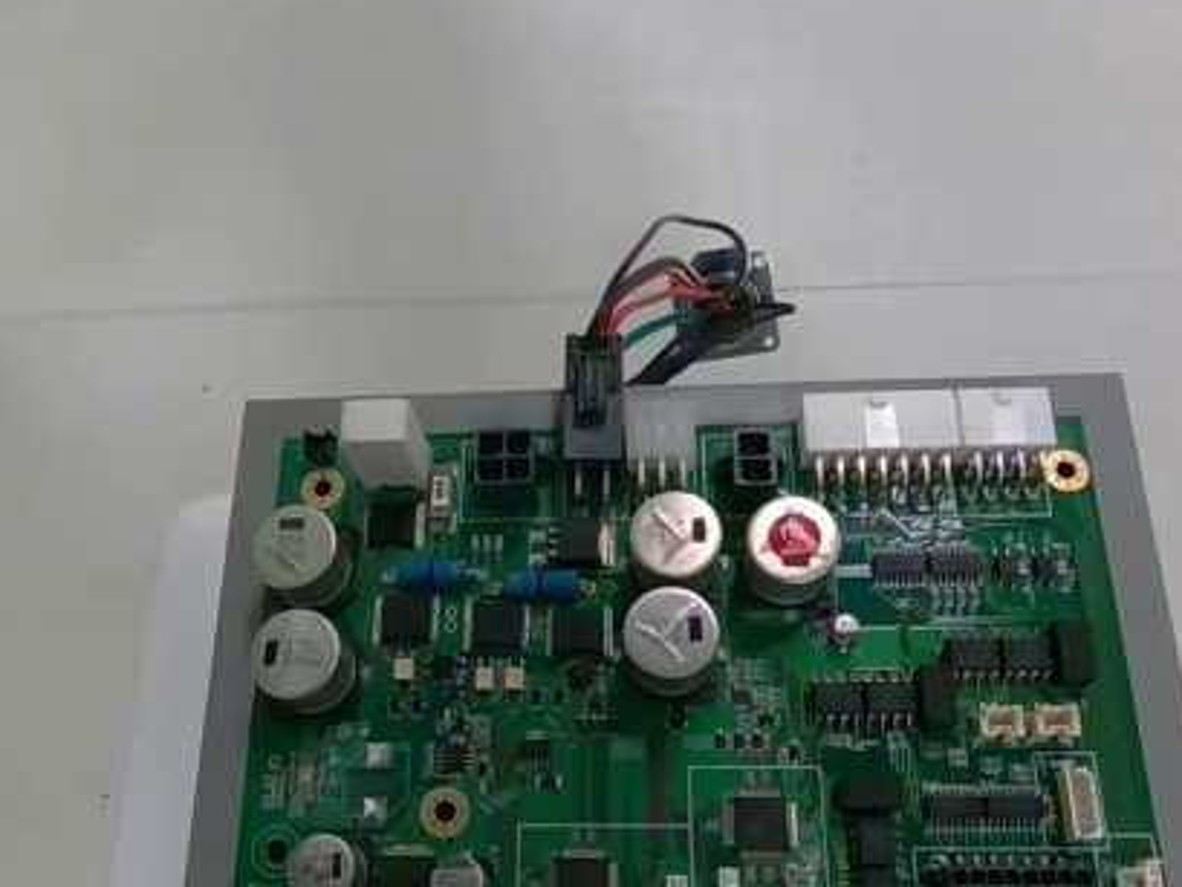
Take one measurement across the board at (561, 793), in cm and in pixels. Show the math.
Physical span: about 16.9 cm
Edge pixels: (244, 793), (1148, 793)
Apparent span = 1148 - 244 = 904 px
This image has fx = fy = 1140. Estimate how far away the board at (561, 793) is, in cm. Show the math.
Depth = focal length * physical span / apparent span = 1140 * 16.9 / 904 = 21.3 cm
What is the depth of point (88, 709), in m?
0.383
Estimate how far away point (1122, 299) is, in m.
0.406
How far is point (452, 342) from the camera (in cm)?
42.7
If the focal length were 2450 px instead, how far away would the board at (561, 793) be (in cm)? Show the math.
Depth = focal length * physical span / apparent span = 2450 * 16.9 / 904 = 45.8 cm
